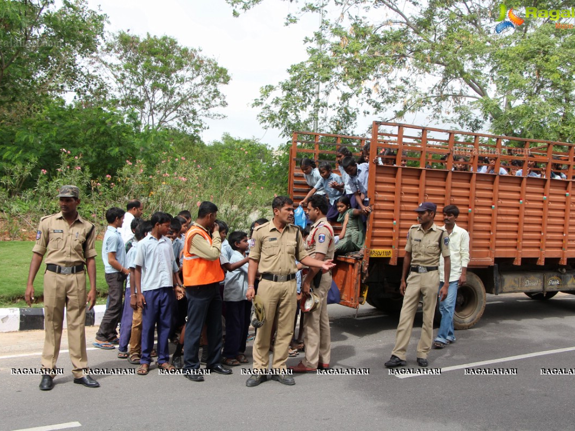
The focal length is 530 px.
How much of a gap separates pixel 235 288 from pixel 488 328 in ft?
12.9

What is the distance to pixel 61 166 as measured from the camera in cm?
1148

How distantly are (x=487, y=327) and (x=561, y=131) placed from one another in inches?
248

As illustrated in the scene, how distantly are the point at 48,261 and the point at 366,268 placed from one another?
3471 millimetres

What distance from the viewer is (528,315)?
27.3 ft

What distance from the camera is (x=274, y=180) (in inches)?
543

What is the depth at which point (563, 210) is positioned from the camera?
7.72m

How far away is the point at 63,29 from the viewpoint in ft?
44.0

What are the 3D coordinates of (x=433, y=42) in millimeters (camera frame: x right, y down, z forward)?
(3890, -4600, 14138)

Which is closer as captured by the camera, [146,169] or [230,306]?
[230,306]

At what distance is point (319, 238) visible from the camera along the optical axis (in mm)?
5197

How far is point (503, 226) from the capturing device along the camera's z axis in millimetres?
7275

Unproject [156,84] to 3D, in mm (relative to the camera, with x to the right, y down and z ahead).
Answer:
(-5814, -5806, 23880)

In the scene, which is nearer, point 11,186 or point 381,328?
point 381,328

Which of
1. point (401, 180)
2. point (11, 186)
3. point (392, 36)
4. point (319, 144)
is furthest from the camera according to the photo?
point (392, 36)

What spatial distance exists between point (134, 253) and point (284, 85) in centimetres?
941

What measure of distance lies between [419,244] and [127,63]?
68.6 ft

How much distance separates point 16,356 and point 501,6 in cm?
1411

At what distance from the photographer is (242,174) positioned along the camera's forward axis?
12035 mm

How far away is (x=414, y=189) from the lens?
6710 mm

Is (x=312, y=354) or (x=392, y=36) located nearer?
(x=312, y=354)

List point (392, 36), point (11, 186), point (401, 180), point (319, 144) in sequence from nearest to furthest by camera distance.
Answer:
point (401, 180) < point (319, 144) < point (11, 186) < point (392, 36)

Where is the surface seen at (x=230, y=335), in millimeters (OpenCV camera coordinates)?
(-577, 1224, 5468)
